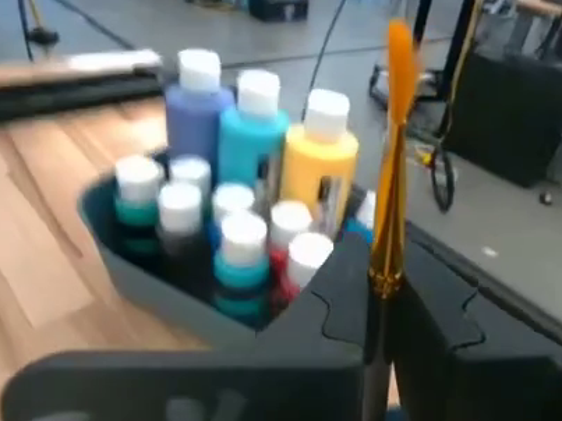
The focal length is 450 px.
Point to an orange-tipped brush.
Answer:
(389, 162)

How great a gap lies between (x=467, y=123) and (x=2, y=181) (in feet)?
7.53

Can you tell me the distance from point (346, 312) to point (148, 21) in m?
4.15

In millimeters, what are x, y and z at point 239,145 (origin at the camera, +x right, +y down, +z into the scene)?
(-27, -44, 310)

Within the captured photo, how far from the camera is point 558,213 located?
2.06 m

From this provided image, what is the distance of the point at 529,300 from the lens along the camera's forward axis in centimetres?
36.5

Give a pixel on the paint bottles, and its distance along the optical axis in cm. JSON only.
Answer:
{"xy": [240, 148], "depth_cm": 31.1}

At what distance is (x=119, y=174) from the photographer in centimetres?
31.6

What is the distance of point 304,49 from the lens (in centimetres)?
369.5

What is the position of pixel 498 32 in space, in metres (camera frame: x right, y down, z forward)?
(1.295, -1.062, 2.522)

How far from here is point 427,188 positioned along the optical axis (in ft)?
7.03

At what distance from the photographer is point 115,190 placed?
33.7 centimetres

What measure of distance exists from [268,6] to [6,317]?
13.850 ft

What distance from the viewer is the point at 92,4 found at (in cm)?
397.1

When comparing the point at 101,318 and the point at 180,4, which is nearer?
the point at 101,318

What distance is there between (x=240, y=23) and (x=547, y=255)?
130.61 inches

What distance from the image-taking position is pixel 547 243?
1.86 m

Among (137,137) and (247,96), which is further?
(137,137)

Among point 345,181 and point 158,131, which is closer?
point 345,181
